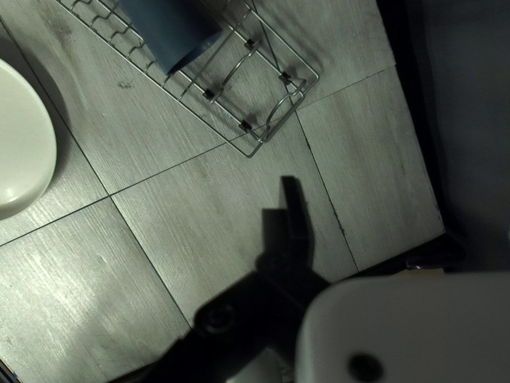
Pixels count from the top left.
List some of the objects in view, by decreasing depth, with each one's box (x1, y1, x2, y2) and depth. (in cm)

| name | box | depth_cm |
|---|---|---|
| metal wire dish rack | [56, 0, 319, 158] | 54.4 |
| dark blue cup | [120, 0, 221, 75] | 42.1 |

